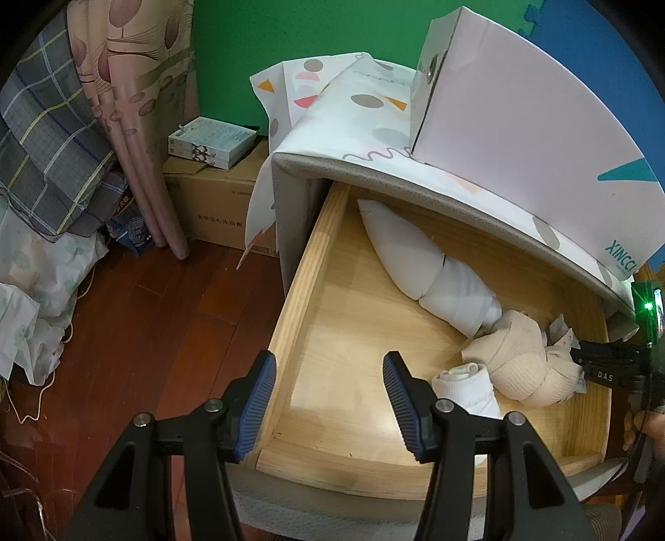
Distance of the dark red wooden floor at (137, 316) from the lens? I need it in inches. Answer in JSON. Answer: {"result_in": 20.6}
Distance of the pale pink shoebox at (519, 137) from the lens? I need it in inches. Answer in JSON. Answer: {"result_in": 4.1}
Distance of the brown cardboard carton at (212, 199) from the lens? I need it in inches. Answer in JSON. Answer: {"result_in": 19.1}
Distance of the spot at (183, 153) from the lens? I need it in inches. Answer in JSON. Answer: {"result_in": 17.8}
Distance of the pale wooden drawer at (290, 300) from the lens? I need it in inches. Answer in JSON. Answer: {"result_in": 6.5}
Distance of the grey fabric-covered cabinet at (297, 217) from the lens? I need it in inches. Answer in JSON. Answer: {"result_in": 7.8}
